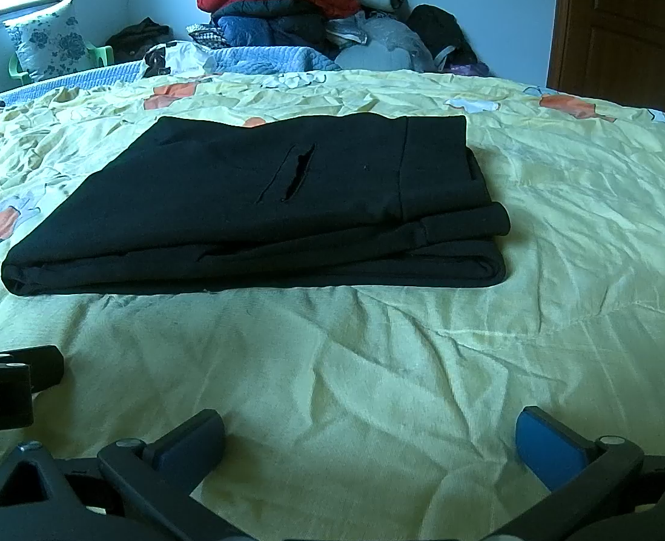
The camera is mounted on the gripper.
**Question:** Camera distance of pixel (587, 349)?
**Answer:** Roughly 16.0 cm from the viewpoint.

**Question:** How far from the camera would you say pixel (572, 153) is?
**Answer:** Approximately 34.8 cm.

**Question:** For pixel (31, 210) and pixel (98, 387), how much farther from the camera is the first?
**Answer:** By about 15.2 cm.

